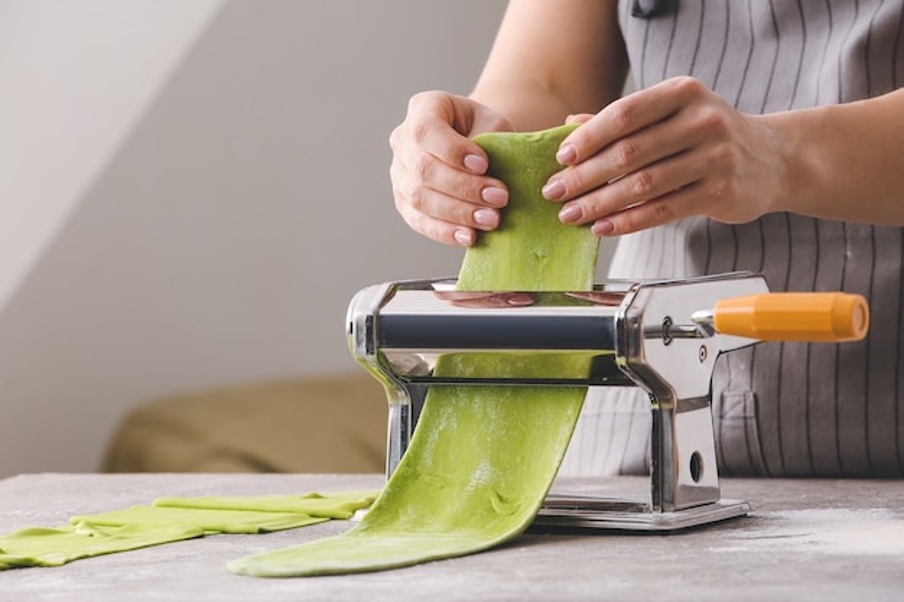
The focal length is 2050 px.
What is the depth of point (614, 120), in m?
1.248
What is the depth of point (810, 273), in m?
1.490
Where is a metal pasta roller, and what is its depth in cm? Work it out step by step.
Pixel: (621, 355)
Opposite edges: (353, 347), (864, 334)
Apparent span = sqrt((864 - 353)^2 + (347 - 334)^2) = 511 px
Physical span: about 30.2 cm
Distance from the camera = focal length * physical span / apparent span = 2050 * 30.2 / 511 = 121.2 cm
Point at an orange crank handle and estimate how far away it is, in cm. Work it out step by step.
Pixel: (793, 316)
Opposite edges: (712, 316), (868, 318)
Apparent span = sqrt((868 - 712)^2 + (318 - 316)^2) = 156 px
Physical span: about 8.4 cm
Distance from the camera = focal length * physical span / apparent span = 2050 * 8.4 / 156 = 110.4 cm
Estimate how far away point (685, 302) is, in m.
1.220
